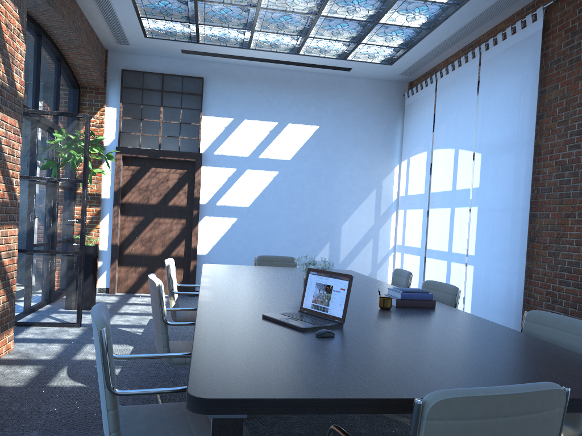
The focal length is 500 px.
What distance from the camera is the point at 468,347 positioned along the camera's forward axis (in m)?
2.39

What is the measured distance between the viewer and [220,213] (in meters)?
8.65

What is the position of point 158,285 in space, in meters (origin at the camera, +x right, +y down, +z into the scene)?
(-0.87, 0.31, 3.31)

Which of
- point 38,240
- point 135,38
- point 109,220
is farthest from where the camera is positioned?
point 109,220

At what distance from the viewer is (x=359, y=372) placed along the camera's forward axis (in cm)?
187

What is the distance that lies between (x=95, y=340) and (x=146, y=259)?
263 inches

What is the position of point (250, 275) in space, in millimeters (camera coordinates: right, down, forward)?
(-403, 367, 4997)

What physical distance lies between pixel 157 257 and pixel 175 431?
6615mm

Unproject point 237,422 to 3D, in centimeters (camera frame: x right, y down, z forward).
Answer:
(-17, 59, 162)

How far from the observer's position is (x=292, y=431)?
10.7 feet

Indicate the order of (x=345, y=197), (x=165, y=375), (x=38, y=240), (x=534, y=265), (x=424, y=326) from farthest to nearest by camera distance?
(x=345, y=197)
(x=38, y=240)
(x=534, y=265)
(x=165, y=375)
(x=424, y=326)

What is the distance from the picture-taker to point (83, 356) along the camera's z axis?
15.4 ft

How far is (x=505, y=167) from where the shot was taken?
5.84 meters

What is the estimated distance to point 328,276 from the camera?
285 cm

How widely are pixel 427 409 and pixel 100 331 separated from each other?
1.28 metres

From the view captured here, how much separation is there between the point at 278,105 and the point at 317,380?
754 centimetres

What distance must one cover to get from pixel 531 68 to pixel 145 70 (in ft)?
19.3

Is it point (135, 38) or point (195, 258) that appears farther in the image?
point (195, 258)

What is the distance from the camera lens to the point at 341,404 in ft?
5.19

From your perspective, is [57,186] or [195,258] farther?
[195,258]

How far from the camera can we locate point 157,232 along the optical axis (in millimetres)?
8555

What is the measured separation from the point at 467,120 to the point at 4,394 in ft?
19.9
